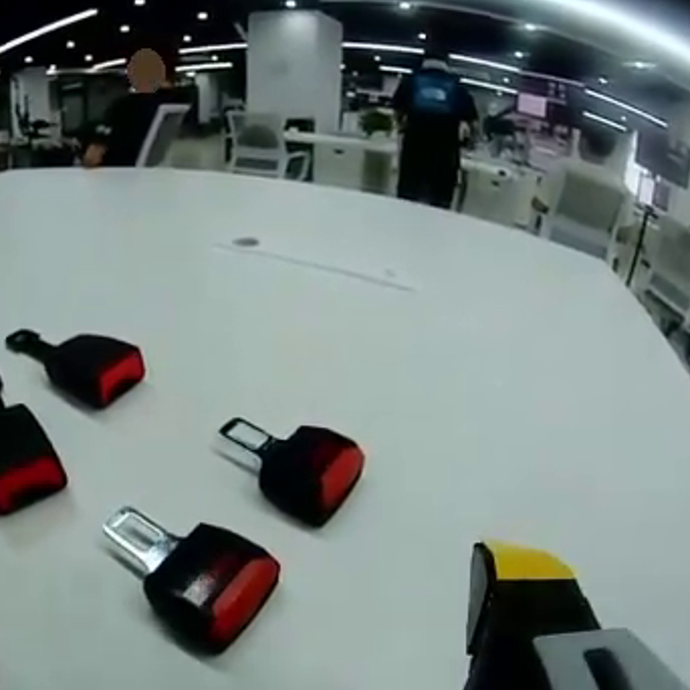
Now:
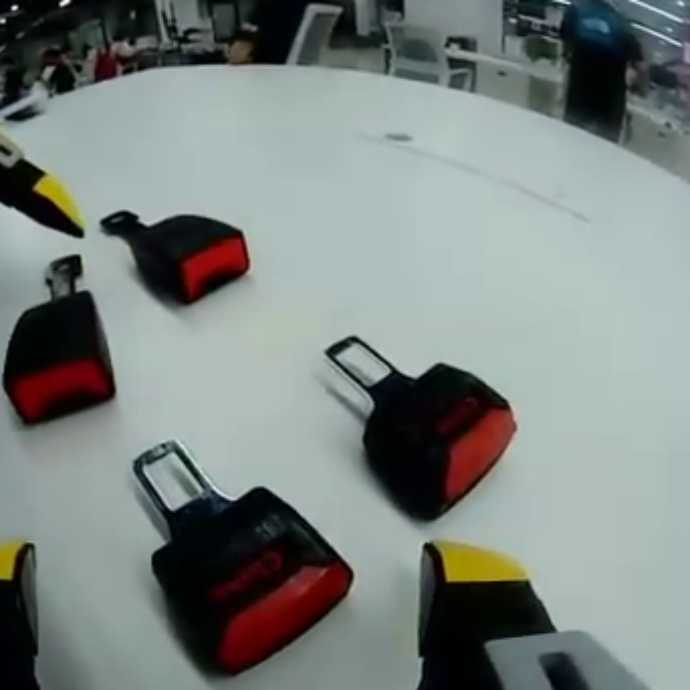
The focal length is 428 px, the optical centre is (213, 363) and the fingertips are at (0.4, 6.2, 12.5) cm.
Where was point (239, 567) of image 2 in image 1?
[207, 572]
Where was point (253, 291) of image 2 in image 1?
[152, 393]
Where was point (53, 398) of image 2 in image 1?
[20, 491]
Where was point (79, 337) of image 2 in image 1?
[31, 440]
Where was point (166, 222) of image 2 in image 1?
[71, 342]
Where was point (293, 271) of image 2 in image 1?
[178, 374]
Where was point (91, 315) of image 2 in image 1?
[33, 422]
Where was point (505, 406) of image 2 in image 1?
[354, 445]
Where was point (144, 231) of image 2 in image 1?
[51, 349]
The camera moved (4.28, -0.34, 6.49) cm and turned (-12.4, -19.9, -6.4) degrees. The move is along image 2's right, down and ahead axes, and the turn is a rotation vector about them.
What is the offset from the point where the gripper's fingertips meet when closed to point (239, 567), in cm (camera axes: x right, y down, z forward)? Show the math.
Match in image 1: (207, 572)
Lens distortion: too large to triangulate
Depth ~ 11.0 cm
Right of the camera ~ 0.7 cm
Down from the camera ~ 5.7 cm
Offset = (right, down, depth) - fingertips = (0.7, 5.7, 11.0) - (0.4, 6.2, 12.5) = (0.3, -0.5, -1.5) cm
Between the fingers? yes
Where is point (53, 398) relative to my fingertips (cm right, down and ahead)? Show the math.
Match in image 1: (20, 491)
Lens distortion: too large to triangulate
Depth ~ 18.9 cm
Right of the camera ~ -7.5 cm
Down from the camera ~ 1.6 cm
Offset = (right, down, depth) - fingertips = (-7.5, 1.6, 18.9) - (0.4, 6.2, 12.5) = (-7.9, -4.6, 6.4) cm
Between the fingers? no
